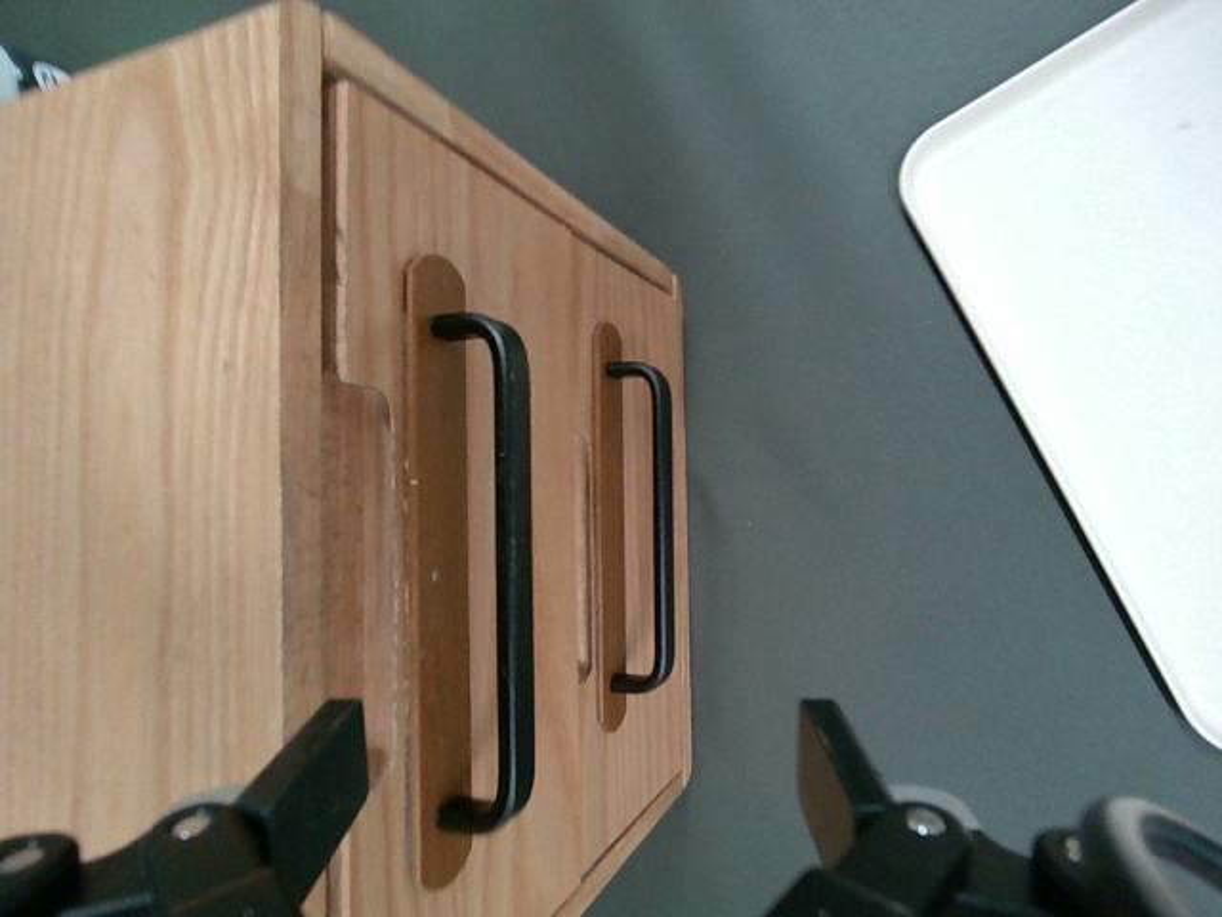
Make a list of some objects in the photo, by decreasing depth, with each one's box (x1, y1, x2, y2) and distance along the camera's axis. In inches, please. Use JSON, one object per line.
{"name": "white tray", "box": [901, 0, 1222, 747], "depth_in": 15.8}
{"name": "wooden cabinet", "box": [0, 2, 691, 915], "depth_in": 7.4}

